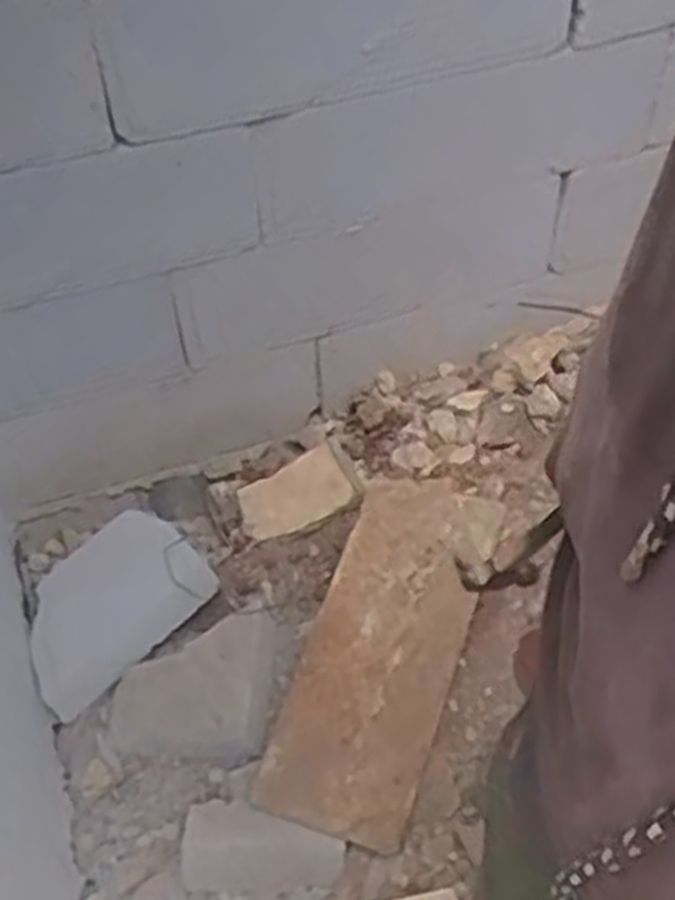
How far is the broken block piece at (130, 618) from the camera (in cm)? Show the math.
Opposite edges: (41, 698), (205, 556)
Physical size ≈ 31.3 cm
Size in pixels = √((205 - 41)² + (698 - 556)²) = 217 px
Focal length ≈ 1010 px
Depth = focal length · physical size / size in pixels = 1010 · 31.3 / 217 = 145.7 cm
